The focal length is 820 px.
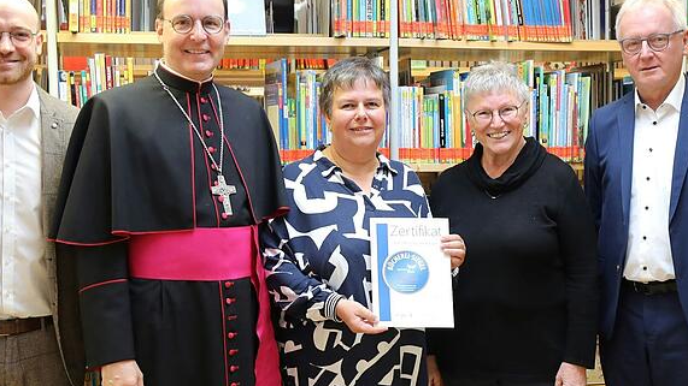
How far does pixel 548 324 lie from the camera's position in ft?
8.56

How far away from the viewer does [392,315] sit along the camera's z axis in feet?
7.79

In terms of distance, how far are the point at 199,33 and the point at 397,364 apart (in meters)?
1.13

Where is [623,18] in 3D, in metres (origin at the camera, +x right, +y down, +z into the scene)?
(0.90, -0.56, 2.66)

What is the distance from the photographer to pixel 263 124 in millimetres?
2404

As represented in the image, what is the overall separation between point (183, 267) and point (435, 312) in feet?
2.50

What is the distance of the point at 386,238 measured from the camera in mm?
2393

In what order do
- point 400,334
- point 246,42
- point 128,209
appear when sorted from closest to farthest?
point 128,209 → point 400,334 → point 246,42

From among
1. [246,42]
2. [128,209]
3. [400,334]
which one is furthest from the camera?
[246,42]

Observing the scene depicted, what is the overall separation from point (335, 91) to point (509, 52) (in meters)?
1.29

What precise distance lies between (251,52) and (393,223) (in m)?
1.28

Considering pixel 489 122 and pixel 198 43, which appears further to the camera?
pixel 489 122

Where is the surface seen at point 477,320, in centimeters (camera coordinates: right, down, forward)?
(43, 41, 263)

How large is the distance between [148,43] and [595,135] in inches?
65.0

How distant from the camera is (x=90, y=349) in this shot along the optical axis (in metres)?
2.09

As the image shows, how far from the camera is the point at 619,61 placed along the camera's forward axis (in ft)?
12.7

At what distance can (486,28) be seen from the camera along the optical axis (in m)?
3.37

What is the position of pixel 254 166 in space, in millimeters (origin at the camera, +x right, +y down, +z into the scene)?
(-254, -75, 2324)

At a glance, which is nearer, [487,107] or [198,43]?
[198,43]

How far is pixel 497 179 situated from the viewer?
2.66 metres

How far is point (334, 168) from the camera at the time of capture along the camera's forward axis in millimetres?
2497

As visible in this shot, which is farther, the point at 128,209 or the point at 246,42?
the point at 246,42

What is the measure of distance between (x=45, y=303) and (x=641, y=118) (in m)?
1.97
